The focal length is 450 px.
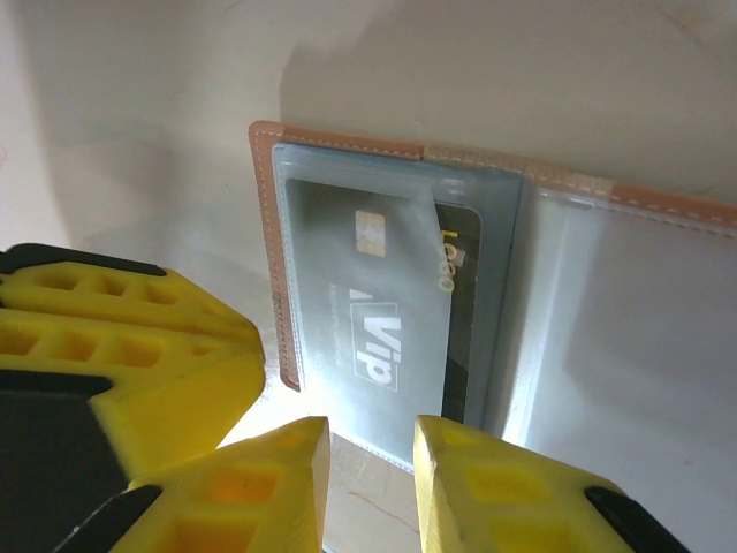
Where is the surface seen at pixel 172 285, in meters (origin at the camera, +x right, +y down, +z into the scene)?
(-0.055, 0.002, 0.129)

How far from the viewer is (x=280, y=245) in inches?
6.30

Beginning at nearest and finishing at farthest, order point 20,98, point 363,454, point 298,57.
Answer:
point 298,57 < point 363,454 < point 20,98

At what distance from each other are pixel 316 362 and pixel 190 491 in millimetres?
88

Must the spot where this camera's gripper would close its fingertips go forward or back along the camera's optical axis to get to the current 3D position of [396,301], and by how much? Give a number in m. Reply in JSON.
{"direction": "forward", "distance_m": 0.021}

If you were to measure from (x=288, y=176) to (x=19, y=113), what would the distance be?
0.786 feet

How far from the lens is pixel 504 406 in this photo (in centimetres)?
11.2

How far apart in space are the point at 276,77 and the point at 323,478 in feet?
0.350

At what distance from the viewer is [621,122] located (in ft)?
0.271

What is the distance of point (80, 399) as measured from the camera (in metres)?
0.085

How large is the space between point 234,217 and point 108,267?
5.3cm

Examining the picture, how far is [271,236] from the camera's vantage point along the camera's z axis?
162mm

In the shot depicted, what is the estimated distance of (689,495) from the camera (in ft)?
0.304

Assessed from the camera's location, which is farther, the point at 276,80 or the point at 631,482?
the point at 276,80

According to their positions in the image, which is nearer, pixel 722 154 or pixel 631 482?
pixel 722 154

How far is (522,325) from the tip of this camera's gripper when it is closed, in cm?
4.1

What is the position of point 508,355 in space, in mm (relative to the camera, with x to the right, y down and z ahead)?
(33, 18, 106)

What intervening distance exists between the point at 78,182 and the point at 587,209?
0.264 metres

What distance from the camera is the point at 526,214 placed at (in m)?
0.091

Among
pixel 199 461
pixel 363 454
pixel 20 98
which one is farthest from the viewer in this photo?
pixel 20 98

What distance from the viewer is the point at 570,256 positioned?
88mm

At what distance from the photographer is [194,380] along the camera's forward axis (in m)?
0.100

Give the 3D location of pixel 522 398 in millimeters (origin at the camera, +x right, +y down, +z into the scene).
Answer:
(37, 29, 108)

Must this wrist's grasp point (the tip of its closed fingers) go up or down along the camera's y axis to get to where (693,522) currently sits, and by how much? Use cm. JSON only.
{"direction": "down", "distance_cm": 1.8}

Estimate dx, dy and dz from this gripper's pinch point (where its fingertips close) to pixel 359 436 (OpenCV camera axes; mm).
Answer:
(-4, 20, 57)

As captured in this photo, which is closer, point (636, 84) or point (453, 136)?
point (636, 84)

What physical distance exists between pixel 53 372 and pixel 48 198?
260 mm
